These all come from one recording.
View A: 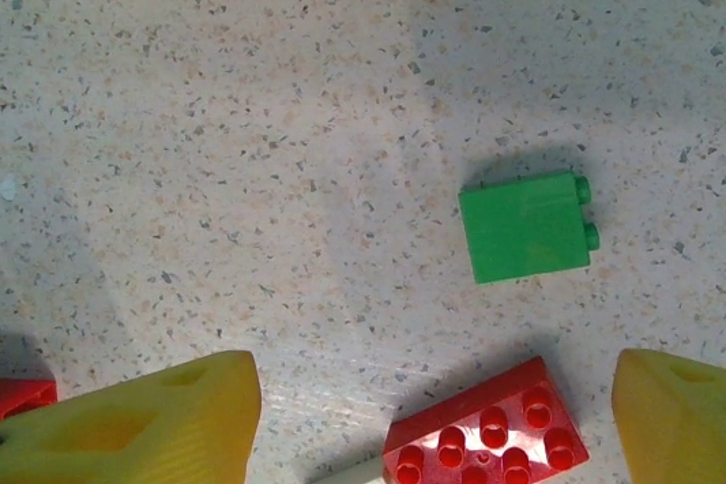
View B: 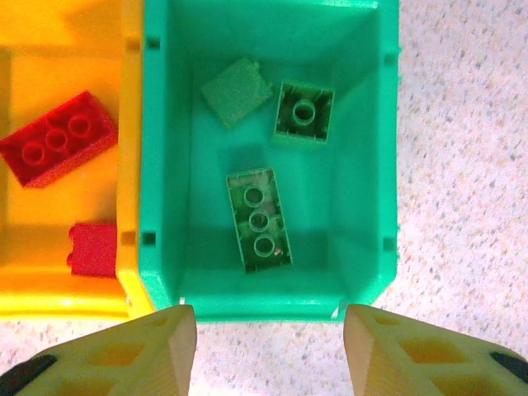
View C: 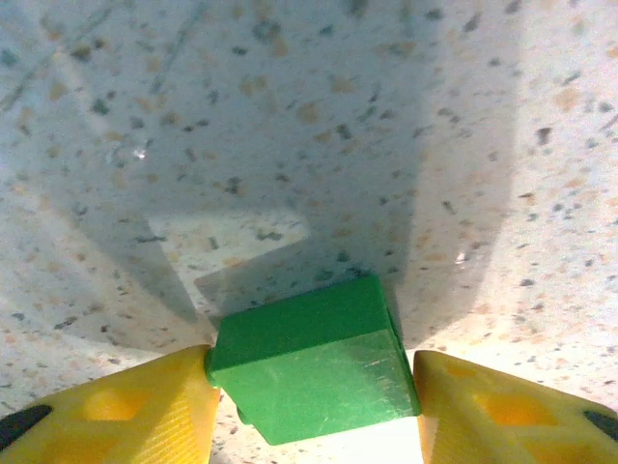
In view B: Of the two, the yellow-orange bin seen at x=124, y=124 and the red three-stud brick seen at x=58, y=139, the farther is the red three-stud brick.
